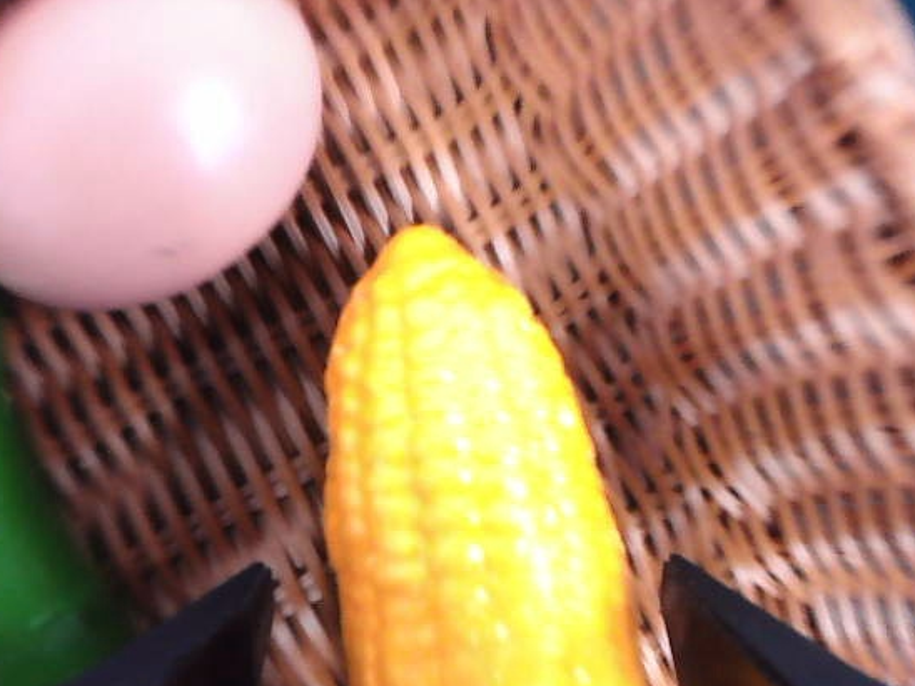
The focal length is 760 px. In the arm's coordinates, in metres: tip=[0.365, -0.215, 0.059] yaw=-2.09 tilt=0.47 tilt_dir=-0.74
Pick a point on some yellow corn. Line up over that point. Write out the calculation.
Yellow corn: pixel (475, 549)
Spot straight below the gripper: (476, 580)
Offset right in the picture ≈ -0.003 m
Offset up in the picture ≈ 0.007 m
Picture right, in the arm's axes = (cos(yaw), sin(yaw)) = (cos(-2.09), sin(-2.09)) = (-0.496, -0.868)
Picture up, in the arm's axes = (-sin(yaw), cos(yaw)) = (0.868, -0.496)
Move = offset right × picture right + offset up × picture up = -0.003 × (-0.496, -0.868) + 0.007 × (0.868, -0.496) = (0.008, -0.001) m
New position = tip + move = (0.365, -0.215) + (0.008, -0.001) = (0.373, -0.216) m
Distance to move = √(0.008² + (-0.001)²) = 0.008 m
Lined up to begin with (within 0.02 m)? 0.008 < 0.02, so yes
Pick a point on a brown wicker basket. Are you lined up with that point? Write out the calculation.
Brown wicker basket: pixel (758, 297)
Spot straight below the gripper: (476, 580)
Offset right in the picture ≈ 0.049 m
Offset up in the picture ≈ 0.048 m
Picture right, in the arm's axes = (cos(yaw), sin(yaw)) = (cos(-2.09), sin(-2.09)) = (-0.496, -0.868)
Picture up, in the arm's axes = (-sin(yaw), cos(yaw)) = (0.868, -0.496)
Move = offset right × picture right + offset up × picture up = 0.049 × (-0.496, -0.868) + 0.048 × (0.868, -0.496) = (0.017, -0.066) m
New position = tip + move = (0.365, -0.215) + (0.017, -0.066) = (0.382, -0.281) m
Distance to move = √(0.017² + (-0.066)²) = 0.068 m
Lined up (within 0.02 m)? 0.068 ≥ 0.02, so no
